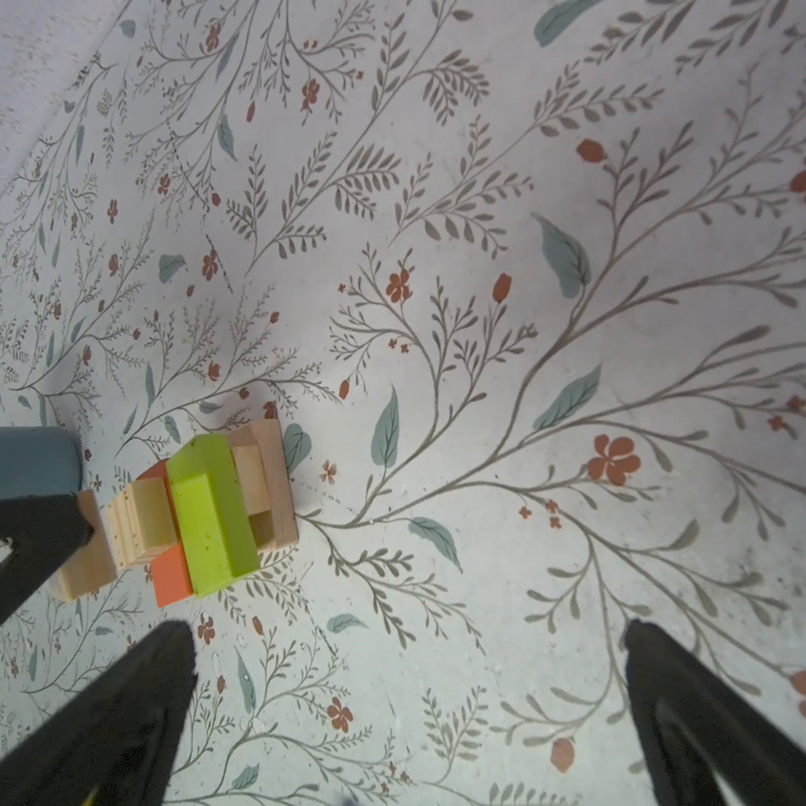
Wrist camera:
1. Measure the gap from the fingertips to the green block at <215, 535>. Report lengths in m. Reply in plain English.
Distance from the fingertips to the green block at <215, 535>: 0.122 m.
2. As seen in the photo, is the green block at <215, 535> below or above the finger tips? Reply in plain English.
The green block at <215, 535> appears above the finger tips in the photo.
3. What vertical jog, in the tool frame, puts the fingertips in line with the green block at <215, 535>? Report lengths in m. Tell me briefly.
Move the gripper 0.046 m down.
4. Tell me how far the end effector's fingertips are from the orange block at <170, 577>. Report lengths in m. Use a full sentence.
From the fingertips, the distance to the orange block at <170, 577> comes to 0.158 m.
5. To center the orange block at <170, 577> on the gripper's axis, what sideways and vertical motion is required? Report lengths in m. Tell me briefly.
Go 0.108 m left and 0.075 m down.
